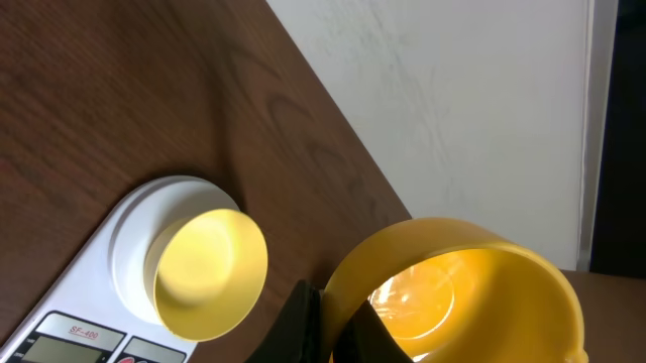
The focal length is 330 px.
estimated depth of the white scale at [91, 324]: 27.2 cm
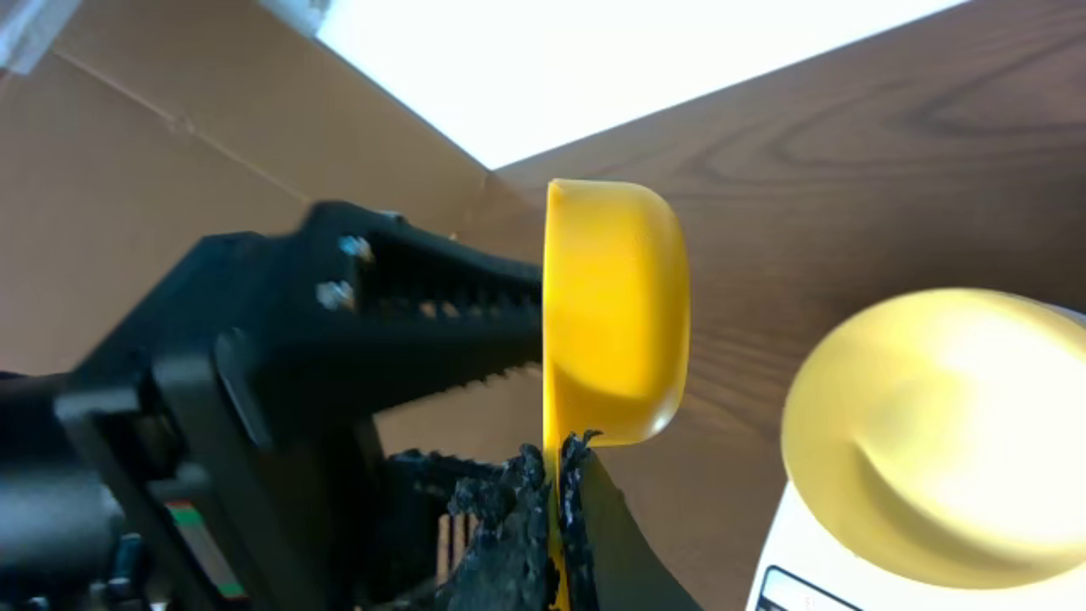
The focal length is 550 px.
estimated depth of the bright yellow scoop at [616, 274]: 10.0 cm
